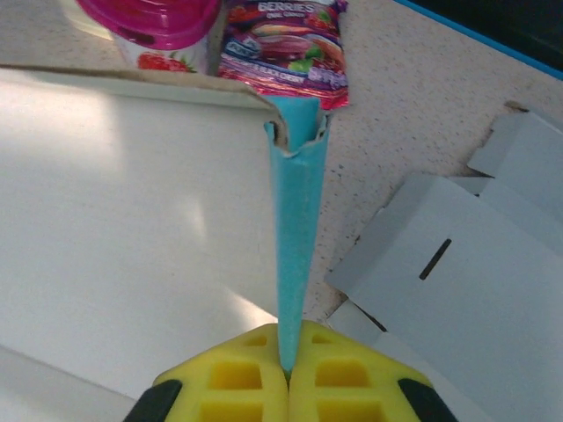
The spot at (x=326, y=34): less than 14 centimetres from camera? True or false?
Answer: false
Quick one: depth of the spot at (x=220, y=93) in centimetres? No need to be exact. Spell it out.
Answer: eight centimetres
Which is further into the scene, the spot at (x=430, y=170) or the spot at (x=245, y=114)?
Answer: the spot at (x=430, y=170)
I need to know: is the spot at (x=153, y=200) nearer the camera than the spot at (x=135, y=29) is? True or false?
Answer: true
